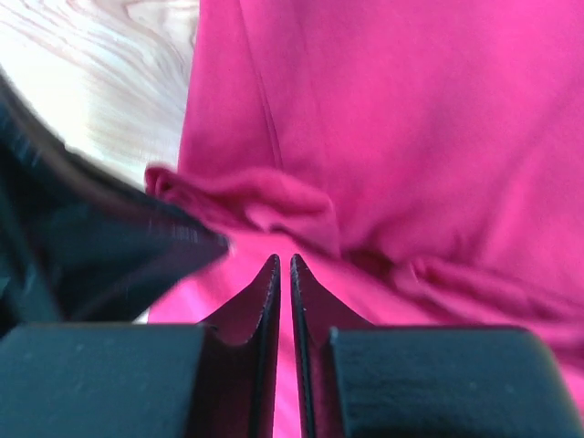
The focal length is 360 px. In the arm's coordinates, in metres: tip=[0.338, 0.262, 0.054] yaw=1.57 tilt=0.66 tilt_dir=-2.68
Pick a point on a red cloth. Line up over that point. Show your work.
Red cloth: pixel (402, 136)
Going straight down, the gripper lands at: (296, 253)
Offset right in the image ≈ 0.042 m
Offset up in the image ≈ 0.052 m
Image right, in the arm's axes = (cos(yaw), sin(yaw)) = (cos(1.57), sin(1.57)) = (0.001, 1.000)
Image up, in the arm's axes = (-sin(yaw), cos(yaw)) = (-1.000, 0.001)
Move = offset right × image right + offset up × image up = 0.042 × (0.001, 1.000) + 0.052 × (-1.000, 0.001) = (-0.052, 0.042) m
Goal = tip + move = (0.338, 0.262) + (-0.052, 0.042) = (0.286, 0.304) m
Length of the move = √((-0.052)² + 0.042²) = 0.067 m
Lined up before the move (within 0.02 m)? 0.067 ≥ 0.02, so no
